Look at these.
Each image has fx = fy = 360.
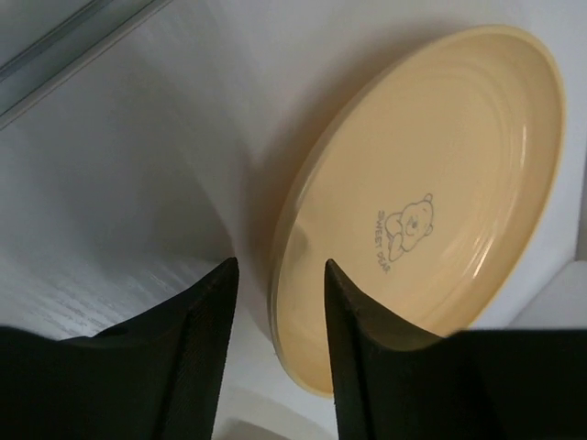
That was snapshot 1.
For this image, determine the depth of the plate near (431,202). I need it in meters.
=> approx. 0.204 m
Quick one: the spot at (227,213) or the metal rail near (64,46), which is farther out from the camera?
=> the spot at (227,213)
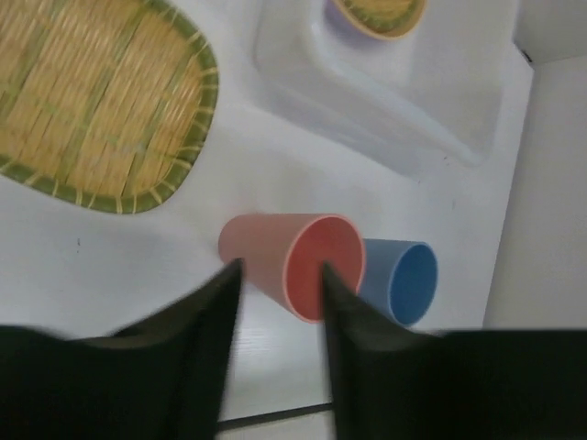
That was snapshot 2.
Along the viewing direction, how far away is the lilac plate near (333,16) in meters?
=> approx. 0.408 m
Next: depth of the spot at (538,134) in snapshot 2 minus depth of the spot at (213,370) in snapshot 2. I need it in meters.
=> approx. 0.696 m
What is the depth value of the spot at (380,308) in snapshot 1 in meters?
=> approx. 0.094 m
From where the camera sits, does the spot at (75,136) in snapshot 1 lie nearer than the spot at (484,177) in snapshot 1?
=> yes
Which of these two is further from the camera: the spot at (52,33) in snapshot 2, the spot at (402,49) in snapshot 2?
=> the spot at (402,49) in snapshot 2
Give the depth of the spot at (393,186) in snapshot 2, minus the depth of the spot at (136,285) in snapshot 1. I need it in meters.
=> 0.392 m
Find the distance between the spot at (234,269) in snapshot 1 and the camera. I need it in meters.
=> approx. 0.135 m
